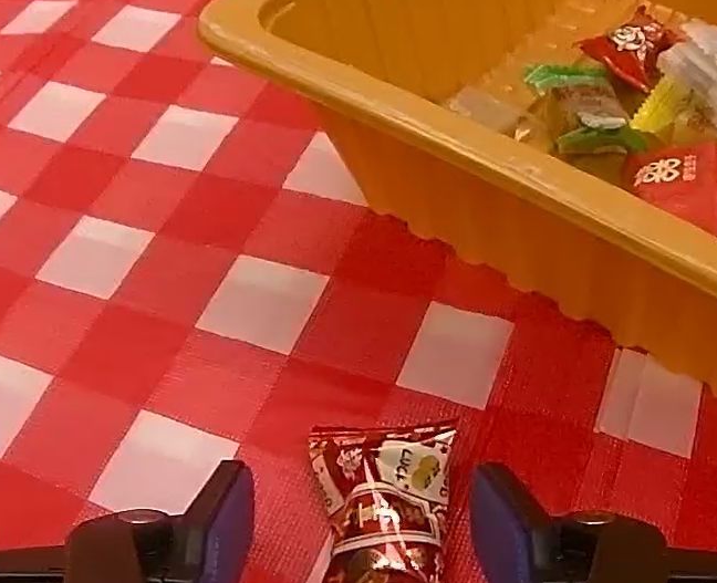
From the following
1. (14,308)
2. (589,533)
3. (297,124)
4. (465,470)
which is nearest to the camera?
(589,533)

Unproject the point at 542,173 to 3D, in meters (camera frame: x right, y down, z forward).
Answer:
(0.034, -0.022, 0.149)

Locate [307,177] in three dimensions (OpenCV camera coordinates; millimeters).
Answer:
(-16, -35, 250)

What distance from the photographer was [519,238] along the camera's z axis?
0.192m

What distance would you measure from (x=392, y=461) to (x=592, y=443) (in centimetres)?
4.9

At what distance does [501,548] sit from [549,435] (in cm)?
8.8

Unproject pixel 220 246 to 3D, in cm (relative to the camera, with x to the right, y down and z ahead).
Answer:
(-3.9, -1.3, 23.4)

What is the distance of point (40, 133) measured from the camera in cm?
27.6

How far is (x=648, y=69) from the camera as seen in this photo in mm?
252

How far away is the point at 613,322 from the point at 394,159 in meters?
0.067

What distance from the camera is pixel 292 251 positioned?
9.10 inches

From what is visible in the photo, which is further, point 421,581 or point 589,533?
point 421,581

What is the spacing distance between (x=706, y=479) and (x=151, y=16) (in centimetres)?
27.0

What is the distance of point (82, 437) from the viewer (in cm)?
19.6

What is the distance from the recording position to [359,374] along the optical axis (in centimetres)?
20.3

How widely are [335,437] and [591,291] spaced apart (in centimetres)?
6.9

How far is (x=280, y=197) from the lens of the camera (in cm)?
24.5

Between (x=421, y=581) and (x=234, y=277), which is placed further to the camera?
(x=234, y=277)

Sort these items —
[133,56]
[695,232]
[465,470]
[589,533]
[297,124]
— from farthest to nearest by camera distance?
[133,56]
[297,124]
[465,470]
[695,232]
[589,533]

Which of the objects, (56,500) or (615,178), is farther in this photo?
(615,178)

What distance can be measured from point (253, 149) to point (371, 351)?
0.088m

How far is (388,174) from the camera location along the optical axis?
208 millimetres

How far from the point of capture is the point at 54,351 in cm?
21.4
